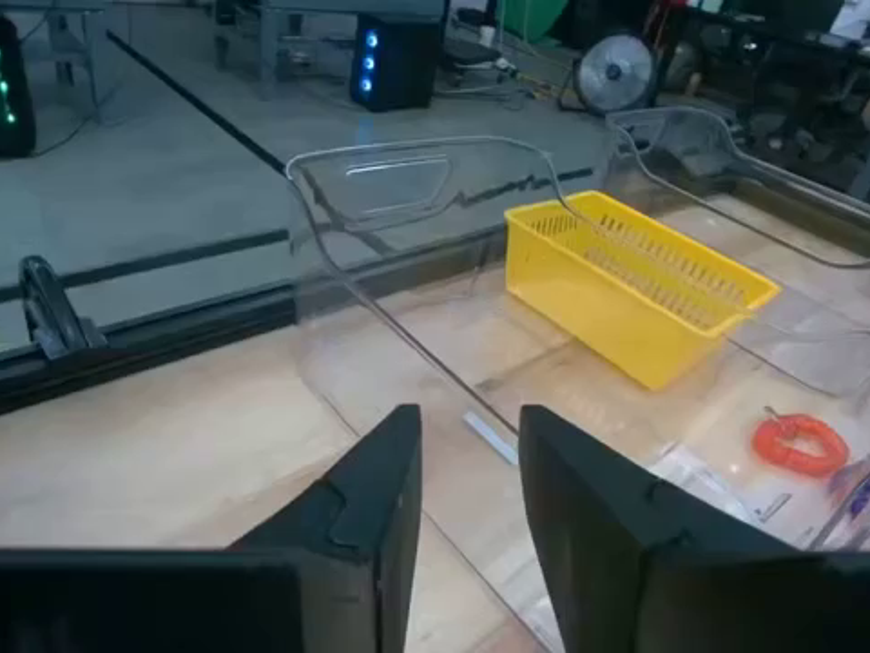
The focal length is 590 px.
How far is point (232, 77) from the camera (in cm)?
352.3
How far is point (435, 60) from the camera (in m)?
3.586
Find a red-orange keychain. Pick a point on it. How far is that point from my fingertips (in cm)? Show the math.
Where the fingertips would meet: pixel (475, 434), depth ≈ 11.0 cm
Red-orange keychain: pixel (789, 427), depth ≈ 34.7 cm
Forward = object depth - fingertip depth = 34.7 - 11.0 = 23.7 cm
Right of the fingertips ≈ 20.9 cm
Down from the fingertips ≈ 3.8 cm
Straight-line distance = √(forward² + right² + down²) = √(23.7² + 20.9² + 3.8²) = 31.8 cm
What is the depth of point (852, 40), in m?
3.269
